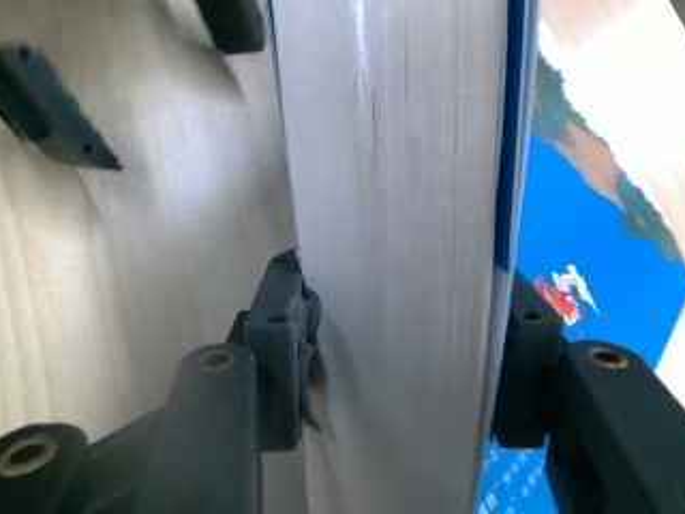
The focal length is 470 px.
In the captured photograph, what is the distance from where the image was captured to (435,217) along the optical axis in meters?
0.07

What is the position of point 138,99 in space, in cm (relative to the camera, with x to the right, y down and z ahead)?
(-7.9, -6.1, 17.8)

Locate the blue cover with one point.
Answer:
(587, 234)

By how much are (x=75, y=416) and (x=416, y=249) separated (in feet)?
0.39

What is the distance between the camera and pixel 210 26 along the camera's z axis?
0.607 feet

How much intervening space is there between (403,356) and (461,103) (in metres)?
0.04

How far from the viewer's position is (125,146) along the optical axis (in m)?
0.17

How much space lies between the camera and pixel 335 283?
0.09 meters

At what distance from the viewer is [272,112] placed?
203 mm

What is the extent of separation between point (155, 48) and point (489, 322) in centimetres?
17.9

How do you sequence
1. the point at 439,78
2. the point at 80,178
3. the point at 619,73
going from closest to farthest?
the point at 439,78, the point at 80,178, the point at 619,73

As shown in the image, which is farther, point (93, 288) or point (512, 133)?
point (93, 288)

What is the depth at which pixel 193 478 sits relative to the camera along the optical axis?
5.0 centimetres

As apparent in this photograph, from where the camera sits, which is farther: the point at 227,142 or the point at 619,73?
the point at 619,73

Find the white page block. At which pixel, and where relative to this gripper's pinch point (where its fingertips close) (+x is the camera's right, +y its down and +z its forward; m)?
(405,215), offset (0.001, -0.015, -0.037)

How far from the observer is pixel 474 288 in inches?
2.95

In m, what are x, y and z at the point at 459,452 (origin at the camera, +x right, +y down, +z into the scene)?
(0.021, 0.036, 0.084)

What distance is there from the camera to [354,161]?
0.252 feet
